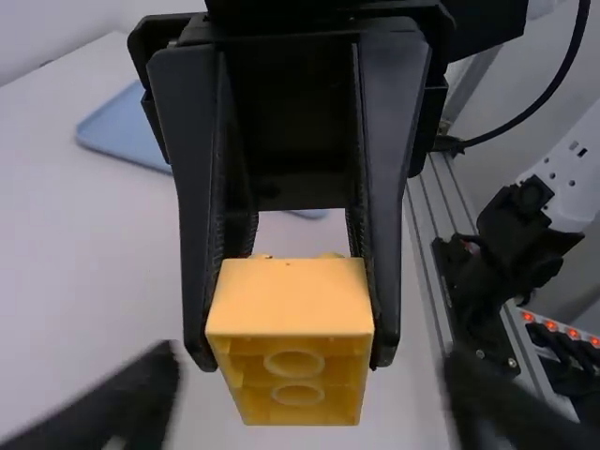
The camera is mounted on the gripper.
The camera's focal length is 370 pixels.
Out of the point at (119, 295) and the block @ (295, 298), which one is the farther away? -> The point at (119, 295) is the more distant one.
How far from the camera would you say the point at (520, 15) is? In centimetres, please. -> The point at (520, 15) sits about 18.1 centimetres away.
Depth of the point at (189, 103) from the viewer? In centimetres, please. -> That's 8.9 centimetres.
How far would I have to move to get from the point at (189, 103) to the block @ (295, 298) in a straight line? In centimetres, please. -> roughly 5.5 centimetres
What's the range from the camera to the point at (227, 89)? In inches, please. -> 3.9 inches or so.
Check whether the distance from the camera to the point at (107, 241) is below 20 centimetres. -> No.
